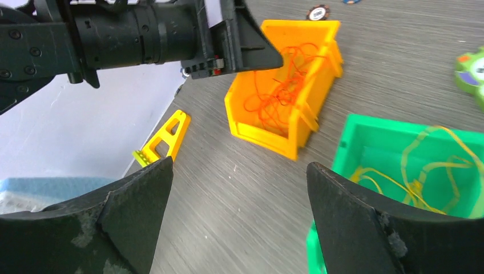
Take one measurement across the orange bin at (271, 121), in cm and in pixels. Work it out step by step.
Real span ~ 18.2 cm
Edges: (258, 144), (312, 21)
Span in the image = sqrt((312 - 258)**2 + (144 - 21)**2) = 134 px
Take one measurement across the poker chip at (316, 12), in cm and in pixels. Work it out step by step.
Real span ~ 3.8 cm
Edges: (307, 13), (329, 12)
Span in the image = sqrt((329 - 307)**2 + (13 - 12)**2) = 22 px
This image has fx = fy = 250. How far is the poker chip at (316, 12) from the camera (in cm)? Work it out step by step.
Distance = focal length * real span / span in the image = 250 * 3.8 / 22 = 43.2 cm
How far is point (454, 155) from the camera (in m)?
0.23
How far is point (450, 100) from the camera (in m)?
0.29
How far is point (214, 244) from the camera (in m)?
0.38
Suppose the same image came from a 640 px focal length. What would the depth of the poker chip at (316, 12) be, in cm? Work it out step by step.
Distance = focal length * real span / span in the image = 640 * 3.8 / 22 = 110.5 cm
